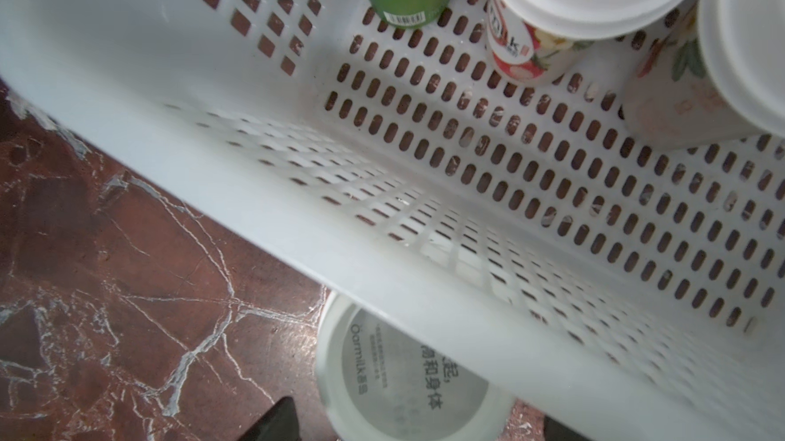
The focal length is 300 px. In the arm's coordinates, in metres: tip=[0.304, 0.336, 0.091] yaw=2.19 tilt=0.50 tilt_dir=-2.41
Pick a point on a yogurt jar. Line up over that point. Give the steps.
Yogurt jar: pixel (396, 383)
Spot straight below the gripper: (422, 399)
Gap right in the picture: about -0.009 m
Gap up in the picture: about 0.005 m
Picture right, in the arm's axes = (cos(yaw), sin(yaw)) = (cos(2.19), sin(2.19)) = (-0.580, 0.814)
Picture up, in the arm's axes = (-sin(yaw), cos(yaw)) = (-0.814, -0.580)
Move = gap right * picture right + gap up * picture up = -0.009 * (-0.580, 0.814) + 0.005 * (-0.814, -0.580) = (0.001, -0.010) m
New position = tip + move = (0.304, 0.336) + (0.001, -0.010) = (0.305, 0.326) m
Length of the move = sqrt(0.001^2 + (-0.010)^2) = 0.010 m
Lined up before the move (within 0.02 m)? 0.010 < 0.02, so yes
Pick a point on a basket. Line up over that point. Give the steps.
Basket: pixel (415, 278)
Spot straight below the gripper: (422, 399)
Gap right in the picture: about 0.001 m
Gap up in the picture: about 0.042 m
Picture right, in the arm's axes = (cos(yaw), sin(yaw)) = (cos(2.19), sin(2.19)) = (-0.580, 0.814)
Picture up, in the arm's axes = (-sin(yaw), cos(yaw)) = (-0.814, -0.580)
Move = gap right * picture right + gap up * picture up = 0.001 * (-0.580, 0.814) + 0.042 * (-0.814, -0.580) = (-0.035, -0.024) m
New position = tip + move = (0.304, 0.336) + (-0.035, -0.024) = (0.269, 0.312) m
Length of the move = sqrt((-0.035)^2 + (-0.024)^2) = 0.042 m
Lined up before the move (within 0.02 m)? 0.042 >= 0.02, so no
